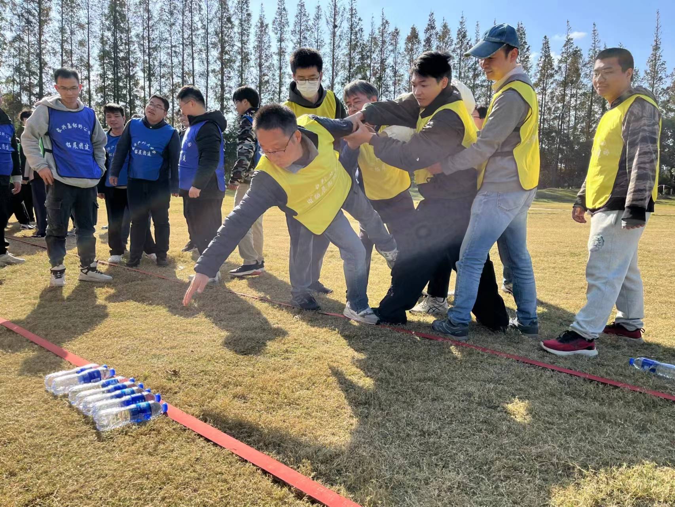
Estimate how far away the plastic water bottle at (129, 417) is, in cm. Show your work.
Opposite edges: (94, 420), (165, 403)
True span ~ 35.2 cm
Apparent span = sqrt((165 - 94)**2 + (420 - 403)**2) = 73 px
Focal length ~ 450 px
Depth = focal length * true span / apparent span = 450 * 35.2 / 73 = 217.0 cm
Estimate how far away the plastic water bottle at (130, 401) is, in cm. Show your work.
Opposite edges: (91, 413), (159, 394)
True span ~ 34.8 cm
Apparent span = sqrt((159 - 91)**2 + (413 - 394)**2) = 71 px
Depth = focal length * true span / apparent span = 450 * 34.8 / 71 = 220.6 cm
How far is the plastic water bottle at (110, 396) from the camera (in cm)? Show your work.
Opposite edges: (82, 411), (141, 385)
True span ~ 32.8 cm
Apparent span = sqrt((141 - 82)**2 + (411 - 385)**2) = 64 px
Depth = focal length * true span / apparent span = 450 * 32.8 / 64 = 230.6 cm
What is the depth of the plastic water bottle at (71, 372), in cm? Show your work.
Opposite edges: (46, 388), (96, 363)
True span ~ 32.3 cm
Apparent span = sqrt((96 - 46)**2 + (388 - 363)**2) = 56 px
Depth = focal length * true span / apparent span = 450 * 32.3 / 56 = 259.6 cm
